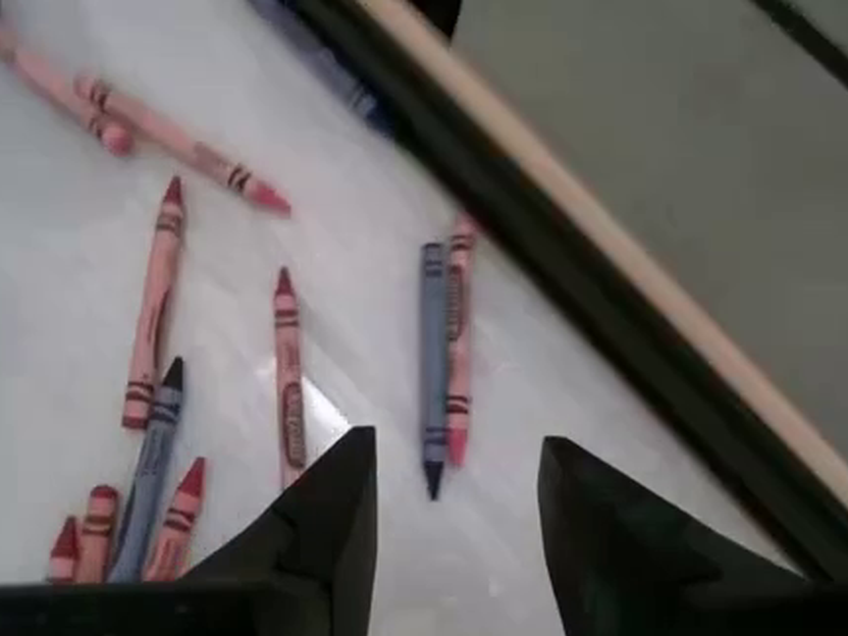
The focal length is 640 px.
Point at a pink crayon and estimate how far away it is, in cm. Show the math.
Position in the image: (169, 224)
Endpoints: (132, 426), (179, 179)
Size in the image = √((179 − 132)² + (426 − 179)²) = 251 px
True size ≈ 9.0 cm
Distance from the camera = focal length × true size / size in the image = 640 × 9.0 / 251 = 22.9 cm
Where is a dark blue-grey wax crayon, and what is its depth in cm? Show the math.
Position in the image: (430, 254)
Endpoints: (433, 244), (433, 497)
Size in the image = 497 − 244 = 253 px
True size ≈ 8.9 cm
Distance from the camera = focal length × true size / size in the image = 640 × 8.9 / 253 = 22.5 cm
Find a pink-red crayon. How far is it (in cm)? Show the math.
Position in the image: (195, 154)
Endpoints: (76, 77), (289, 211)
Size in the image = √((289 − 76)² + (211 − 77)²) = 252 px
True size ≈ 9.5 cm
Distance from the camera = focal length × true size / size in the image = 640 × 9.5 / 252 = 24.1 cm
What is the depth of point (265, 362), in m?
0.219
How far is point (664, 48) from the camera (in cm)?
123.5
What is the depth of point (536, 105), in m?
1.168
